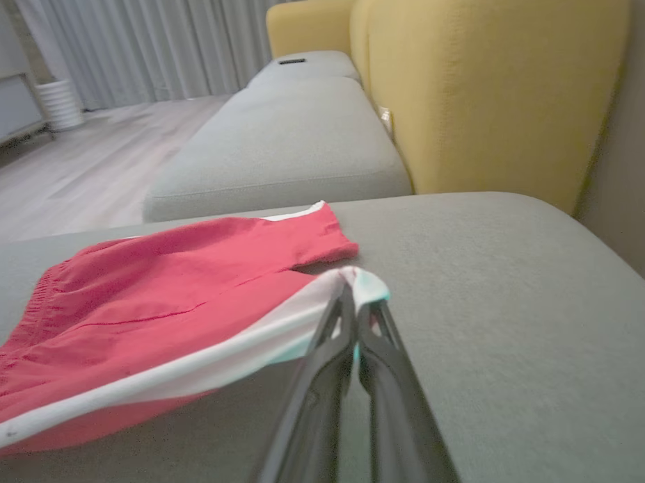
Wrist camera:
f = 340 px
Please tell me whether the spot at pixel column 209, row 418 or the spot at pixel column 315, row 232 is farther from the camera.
spot at pixel column 315, row 232
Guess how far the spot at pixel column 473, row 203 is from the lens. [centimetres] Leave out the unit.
46.5
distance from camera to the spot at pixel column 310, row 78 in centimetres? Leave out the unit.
151.4
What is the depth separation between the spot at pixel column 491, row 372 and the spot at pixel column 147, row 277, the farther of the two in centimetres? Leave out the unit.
10.7
